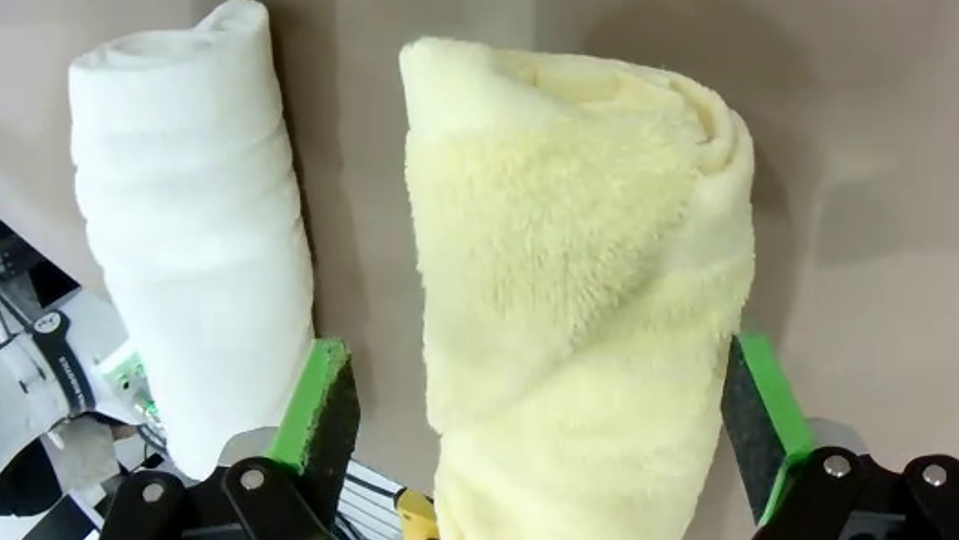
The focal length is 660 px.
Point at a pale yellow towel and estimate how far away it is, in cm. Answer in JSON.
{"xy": [579, 286], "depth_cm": 12.2}
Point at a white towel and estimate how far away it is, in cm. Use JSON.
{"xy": [194, 211], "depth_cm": 20.2}
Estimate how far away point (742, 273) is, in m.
0.137
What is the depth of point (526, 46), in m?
0.189
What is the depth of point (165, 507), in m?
0.079
